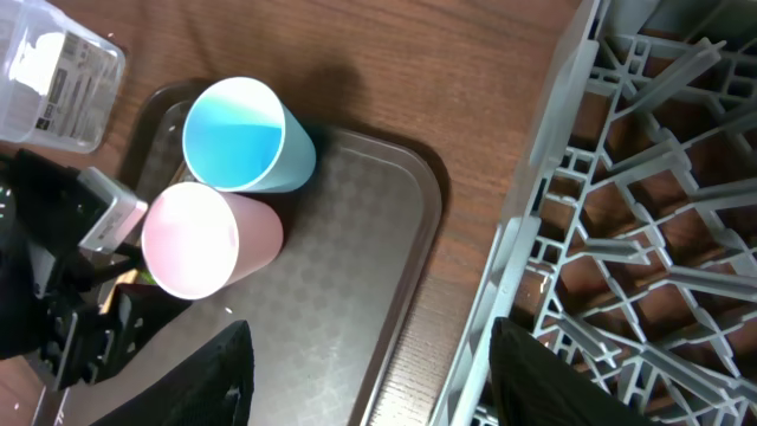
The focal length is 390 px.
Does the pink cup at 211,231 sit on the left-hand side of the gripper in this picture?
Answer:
Yes
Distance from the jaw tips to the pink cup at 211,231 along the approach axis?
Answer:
Approximately 163 millimetres
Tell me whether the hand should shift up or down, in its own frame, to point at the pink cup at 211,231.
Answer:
Down
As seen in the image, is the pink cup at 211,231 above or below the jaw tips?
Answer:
Above
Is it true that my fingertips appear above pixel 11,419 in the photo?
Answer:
Yes
